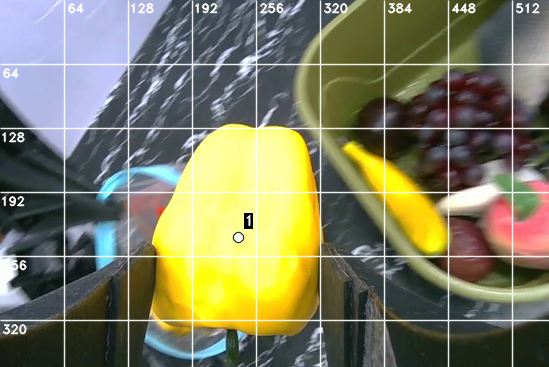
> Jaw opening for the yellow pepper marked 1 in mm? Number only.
62
